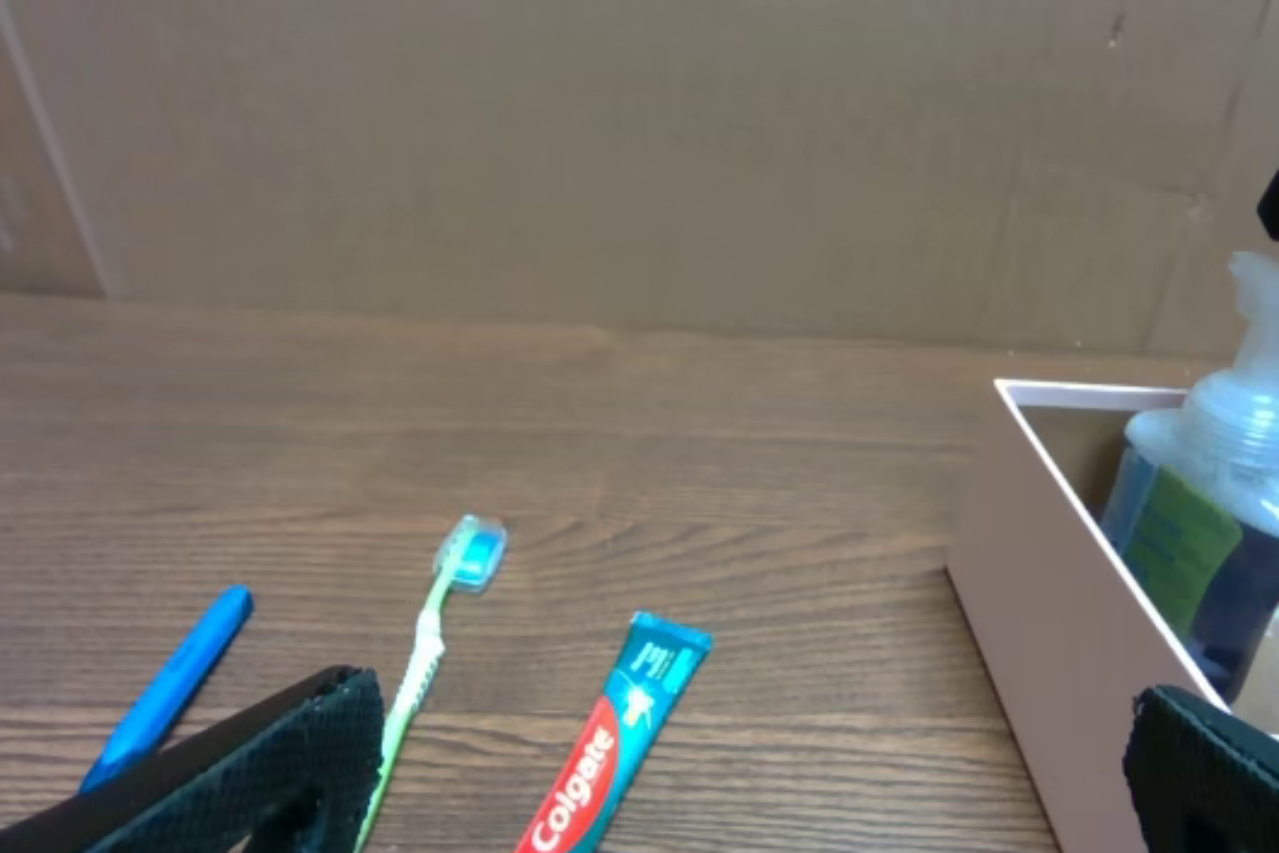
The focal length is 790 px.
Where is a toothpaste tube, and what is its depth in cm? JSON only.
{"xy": [666, 648], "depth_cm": 31.6}
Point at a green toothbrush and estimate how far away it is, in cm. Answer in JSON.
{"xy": [472, 547], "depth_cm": 35.8}
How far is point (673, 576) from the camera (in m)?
0.37
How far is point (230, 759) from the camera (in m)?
0.07
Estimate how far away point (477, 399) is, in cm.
49.6
